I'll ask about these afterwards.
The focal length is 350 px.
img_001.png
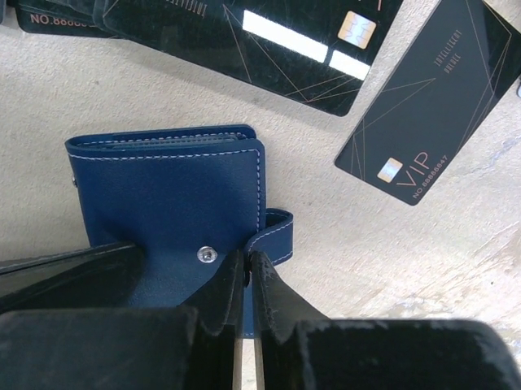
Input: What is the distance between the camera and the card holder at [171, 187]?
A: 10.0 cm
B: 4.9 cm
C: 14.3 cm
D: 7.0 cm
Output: C
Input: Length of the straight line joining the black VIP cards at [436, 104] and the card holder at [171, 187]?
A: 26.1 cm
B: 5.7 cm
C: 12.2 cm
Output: C
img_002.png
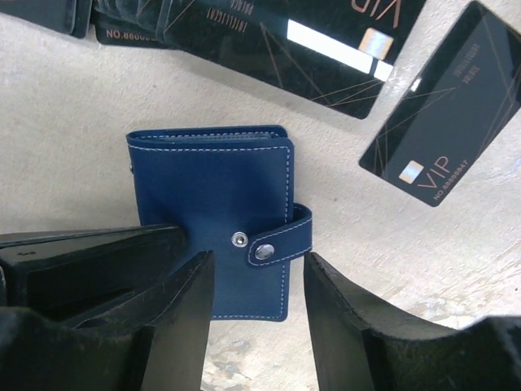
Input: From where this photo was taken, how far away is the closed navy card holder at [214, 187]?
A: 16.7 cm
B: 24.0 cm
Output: A
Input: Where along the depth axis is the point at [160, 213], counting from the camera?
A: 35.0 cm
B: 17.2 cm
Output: B
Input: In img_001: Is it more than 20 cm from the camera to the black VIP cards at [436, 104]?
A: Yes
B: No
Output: B
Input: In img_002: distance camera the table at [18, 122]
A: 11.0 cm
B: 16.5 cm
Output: B
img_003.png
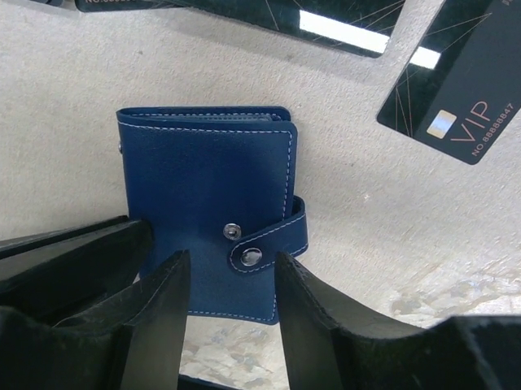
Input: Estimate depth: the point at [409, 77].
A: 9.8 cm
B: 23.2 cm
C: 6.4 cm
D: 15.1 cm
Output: D
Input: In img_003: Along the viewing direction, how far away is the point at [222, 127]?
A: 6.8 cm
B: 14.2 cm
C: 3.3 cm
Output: B
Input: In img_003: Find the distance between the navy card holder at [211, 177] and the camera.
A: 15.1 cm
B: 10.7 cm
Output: A
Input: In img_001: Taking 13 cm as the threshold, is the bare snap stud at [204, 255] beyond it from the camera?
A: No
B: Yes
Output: B
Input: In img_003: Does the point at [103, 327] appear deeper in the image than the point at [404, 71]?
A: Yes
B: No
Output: B
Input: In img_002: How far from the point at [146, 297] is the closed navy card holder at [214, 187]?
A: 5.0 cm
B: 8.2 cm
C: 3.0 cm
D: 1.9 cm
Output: B
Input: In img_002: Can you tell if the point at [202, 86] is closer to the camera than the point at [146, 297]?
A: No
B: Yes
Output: A
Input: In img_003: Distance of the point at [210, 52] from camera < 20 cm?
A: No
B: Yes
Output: B
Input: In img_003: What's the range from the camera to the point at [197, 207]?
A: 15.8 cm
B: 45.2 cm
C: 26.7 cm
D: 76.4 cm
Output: A
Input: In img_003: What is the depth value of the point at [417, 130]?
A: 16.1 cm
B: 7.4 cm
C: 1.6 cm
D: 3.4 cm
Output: A
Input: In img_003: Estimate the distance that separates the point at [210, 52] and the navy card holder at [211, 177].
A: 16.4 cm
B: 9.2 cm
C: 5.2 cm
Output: C
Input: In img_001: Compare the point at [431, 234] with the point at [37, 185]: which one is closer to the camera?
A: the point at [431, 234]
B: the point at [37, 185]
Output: B
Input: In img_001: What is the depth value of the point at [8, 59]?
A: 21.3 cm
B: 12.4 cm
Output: B
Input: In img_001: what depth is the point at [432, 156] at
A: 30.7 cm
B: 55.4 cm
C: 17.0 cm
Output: C
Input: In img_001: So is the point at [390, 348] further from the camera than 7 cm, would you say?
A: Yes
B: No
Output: B
